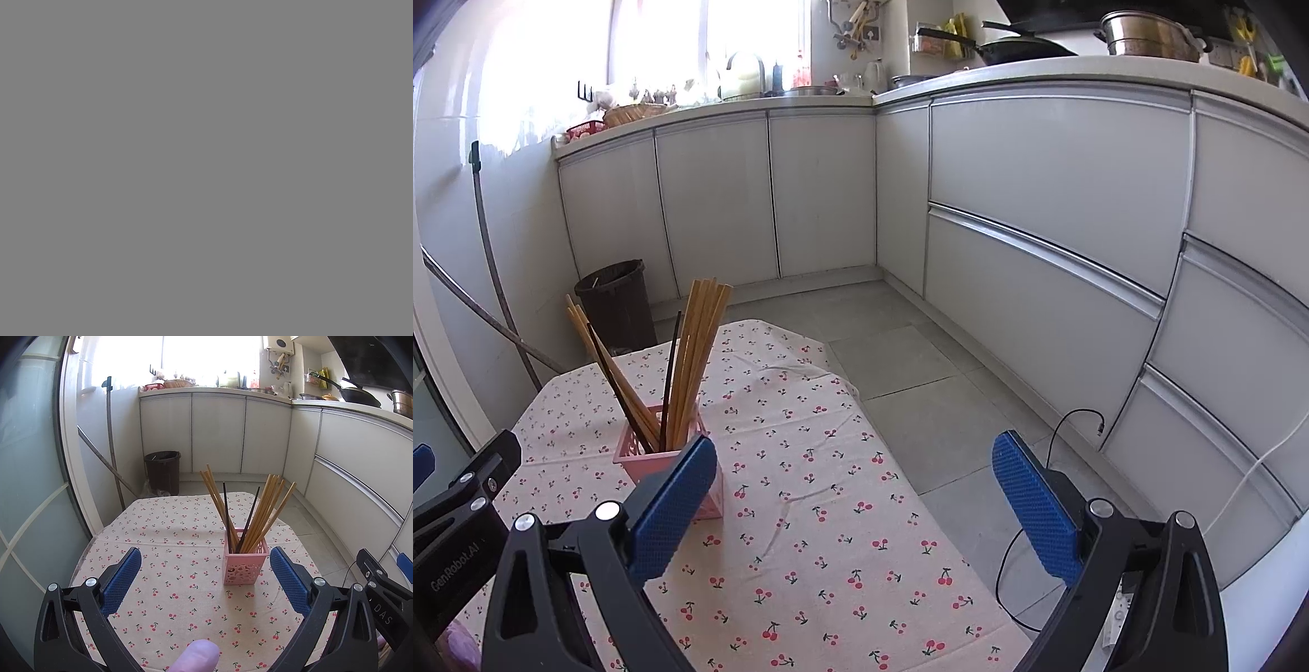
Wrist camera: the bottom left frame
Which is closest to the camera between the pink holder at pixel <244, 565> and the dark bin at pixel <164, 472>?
pink holder

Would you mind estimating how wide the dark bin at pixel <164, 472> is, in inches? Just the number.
8.4

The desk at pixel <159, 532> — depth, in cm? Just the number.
43.3

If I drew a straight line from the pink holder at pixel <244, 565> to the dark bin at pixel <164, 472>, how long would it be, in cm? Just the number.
85.7

